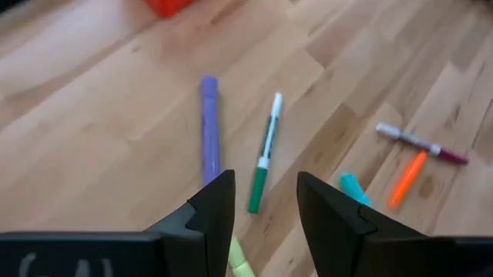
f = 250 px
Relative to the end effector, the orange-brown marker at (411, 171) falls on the right.
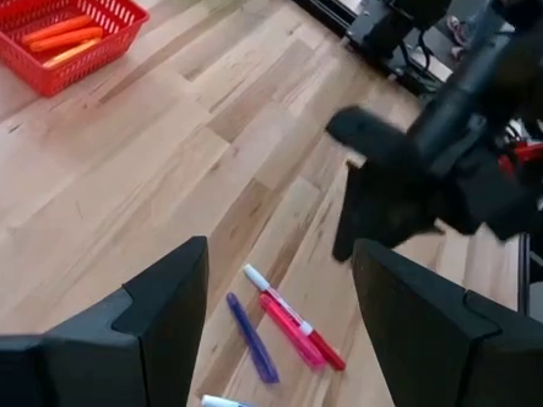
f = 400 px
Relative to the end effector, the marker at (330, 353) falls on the right.
